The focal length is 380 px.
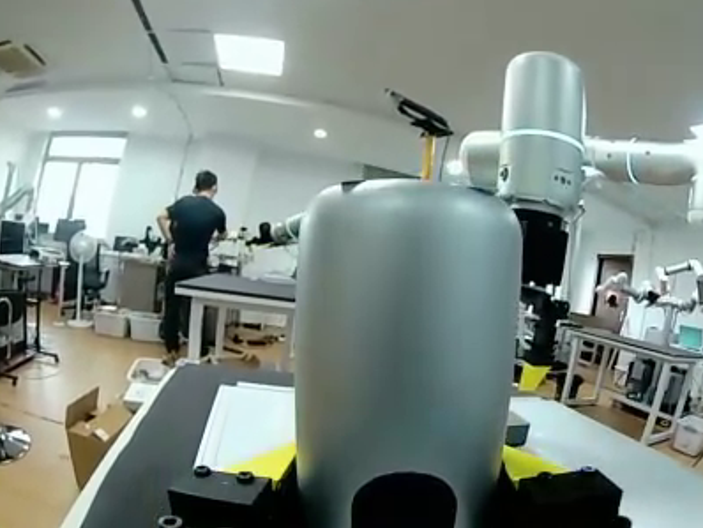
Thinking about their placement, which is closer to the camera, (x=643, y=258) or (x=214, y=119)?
(x=214, y=119)

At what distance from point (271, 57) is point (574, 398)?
4177 millimetres

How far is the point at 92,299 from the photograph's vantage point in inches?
145.11

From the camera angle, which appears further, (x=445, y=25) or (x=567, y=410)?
(x=445, y=25)

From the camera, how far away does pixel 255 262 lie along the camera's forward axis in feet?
14.797

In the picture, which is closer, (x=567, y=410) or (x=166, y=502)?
(x=166, y=502)

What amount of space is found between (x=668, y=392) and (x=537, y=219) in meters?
3.607

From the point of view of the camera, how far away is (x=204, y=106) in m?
3.880

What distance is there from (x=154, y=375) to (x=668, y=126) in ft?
13.705

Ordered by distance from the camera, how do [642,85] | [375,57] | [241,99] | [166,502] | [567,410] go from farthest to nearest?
[241,99] → [375,57] → [642,85] → [567,410] → [166,502]

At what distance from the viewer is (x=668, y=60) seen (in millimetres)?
1467

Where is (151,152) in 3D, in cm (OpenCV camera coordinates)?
(-295.4, -169.0, 475.2)

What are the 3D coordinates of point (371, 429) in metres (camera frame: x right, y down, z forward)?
(0.004, 0.034, 0.071)

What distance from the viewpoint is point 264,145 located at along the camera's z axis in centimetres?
502.5

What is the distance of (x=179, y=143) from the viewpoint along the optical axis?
4823 millimetres

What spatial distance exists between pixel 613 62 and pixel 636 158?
2.060 meters

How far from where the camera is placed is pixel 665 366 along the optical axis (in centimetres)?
194.2

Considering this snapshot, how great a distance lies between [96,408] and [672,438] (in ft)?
12.513

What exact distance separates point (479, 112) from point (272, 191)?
2.932 m

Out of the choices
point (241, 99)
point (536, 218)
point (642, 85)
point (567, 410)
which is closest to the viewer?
point (536, 218)

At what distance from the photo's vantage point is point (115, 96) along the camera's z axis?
336.1 cm

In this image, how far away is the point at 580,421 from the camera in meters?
0.495

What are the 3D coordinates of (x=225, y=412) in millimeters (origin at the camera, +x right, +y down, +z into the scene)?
(-153, 168, 397)
